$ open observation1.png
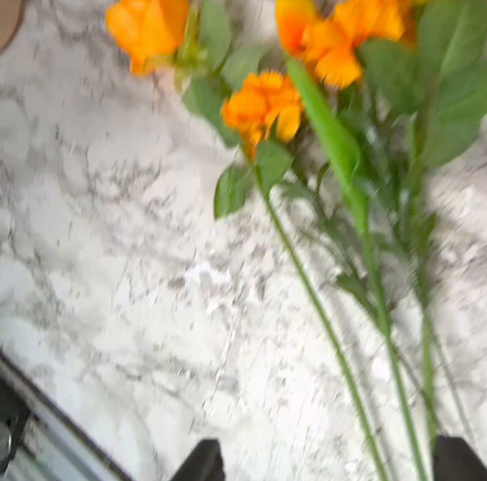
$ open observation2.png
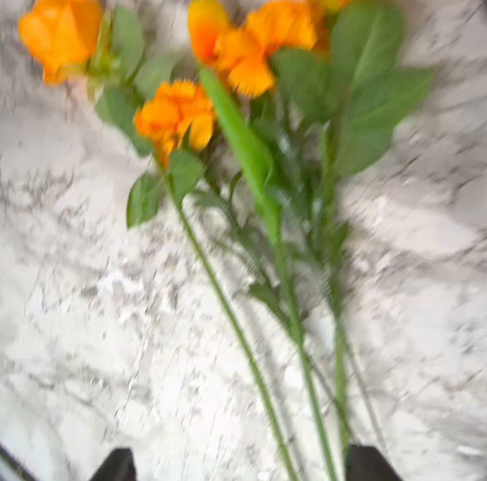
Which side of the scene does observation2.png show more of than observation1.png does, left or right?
right

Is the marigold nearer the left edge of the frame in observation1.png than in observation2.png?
no

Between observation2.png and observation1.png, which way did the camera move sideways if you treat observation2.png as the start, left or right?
left

